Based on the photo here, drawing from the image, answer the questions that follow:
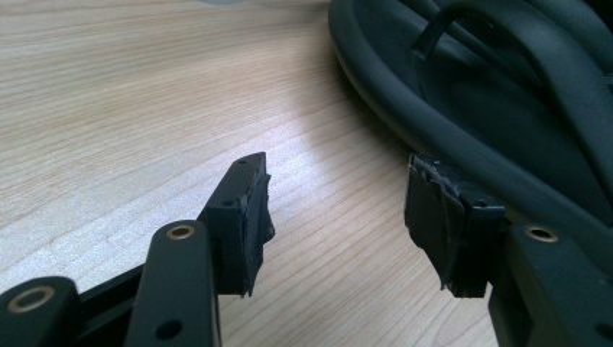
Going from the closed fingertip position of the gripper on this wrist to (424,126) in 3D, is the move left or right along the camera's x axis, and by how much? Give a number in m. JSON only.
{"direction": "right", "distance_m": 0.041}

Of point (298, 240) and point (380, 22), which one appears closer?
point (298, 240)

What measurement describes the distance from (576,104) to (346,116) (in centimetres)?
10.5

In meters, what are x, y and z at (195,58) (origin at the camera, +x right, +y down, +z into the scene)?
(-0.056, -0.058, 0.158)

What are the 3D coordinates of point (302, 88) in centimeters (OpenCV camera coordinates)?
(-0.2, -4.7, 17.3)

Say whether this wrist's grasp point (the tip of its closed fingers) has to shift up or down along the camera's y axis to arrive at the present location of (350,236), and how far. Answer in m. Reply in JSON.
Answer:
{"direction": "down", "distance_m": 0.028}

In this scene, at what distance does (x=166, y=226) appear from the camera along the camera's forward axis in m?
0.072

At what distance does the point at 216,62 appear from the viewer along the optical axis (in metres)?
0.161

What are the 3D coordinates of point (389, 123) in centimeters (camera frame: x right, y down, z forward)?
(4.0, -2.4, 15.3)

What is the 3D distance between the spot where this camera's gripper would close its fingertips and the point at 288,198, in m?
0.040

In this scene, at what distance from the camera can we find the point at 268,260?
0.133m

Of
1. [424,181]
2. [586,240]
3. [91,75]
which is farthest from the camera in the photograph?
[91,75]

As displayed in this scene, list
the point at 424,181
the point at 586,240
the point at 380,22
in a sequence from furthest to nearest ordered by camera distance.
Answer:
the point at 380,22 → the point at 586,240 → the point at 424,181

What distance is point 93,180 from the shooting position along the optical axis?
0.123 meters

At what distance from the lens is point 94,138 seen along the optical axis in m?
0.129

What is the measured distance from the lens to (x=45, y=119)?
12.5 centimetres

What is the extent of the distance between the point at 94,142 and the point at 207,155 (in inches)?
1.76

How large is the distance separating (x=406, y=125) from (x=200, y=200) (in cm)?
9.6

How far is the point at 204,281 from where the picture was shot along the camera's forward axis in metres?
0.057

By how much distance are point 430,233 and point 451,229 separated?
1.1cm

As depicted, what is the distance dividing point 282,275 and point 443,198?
3.05 inches

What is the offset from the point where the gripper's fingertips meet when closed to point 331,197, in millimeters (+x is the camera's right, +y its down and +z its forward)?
(2, 10, 42)

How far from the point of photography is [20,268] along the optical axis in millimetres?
106

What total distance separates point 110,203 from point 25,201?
2.7cm

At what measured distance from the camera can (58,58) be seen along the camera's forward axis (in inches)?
5.35

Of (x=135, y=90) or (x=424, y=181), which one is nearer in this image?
(x=424, y=181)

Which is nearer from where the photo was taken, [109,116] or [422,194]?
[422,194]
